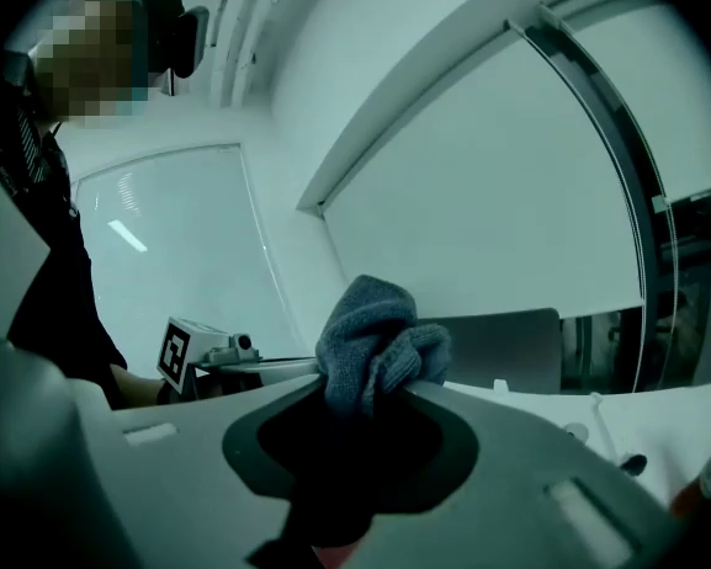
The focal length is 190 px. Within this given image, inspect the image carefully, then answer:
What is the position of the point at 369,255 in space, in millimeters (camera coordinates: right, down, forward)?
(73, -156, 996)

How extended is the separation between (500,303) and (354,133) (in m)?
0.887

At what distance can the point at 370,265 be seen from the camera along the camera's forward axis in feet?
3.316

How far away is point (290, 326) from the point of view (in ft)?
3.466

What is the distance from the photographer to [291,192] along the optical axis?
3.752 feet

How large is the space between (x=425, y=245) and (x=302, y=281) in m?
0.737

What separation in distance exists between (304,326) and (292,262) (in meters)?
0.394

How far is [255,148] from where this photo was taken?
1.046 meters

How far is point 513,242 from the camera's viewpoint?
469mm

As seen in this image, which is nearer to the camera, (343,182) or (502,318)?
(502,318)

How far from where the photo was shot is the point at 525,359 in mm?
355

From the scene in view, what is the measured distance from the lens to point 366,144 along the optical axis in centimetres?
76.3

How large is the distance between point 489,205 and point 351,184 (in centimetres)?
68.6

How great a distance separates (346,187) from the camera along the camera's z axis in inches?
37.84

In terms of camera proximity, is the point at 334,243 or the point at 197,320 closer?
the point at 197,320

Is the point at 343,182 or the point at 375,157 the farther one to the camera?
the point at 343,182

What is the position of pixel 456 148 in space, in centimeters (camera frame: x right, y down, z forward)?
(33.7, -45.4, 49.6)

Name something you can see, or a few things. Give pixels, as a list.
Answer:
- cloth [378, 333]
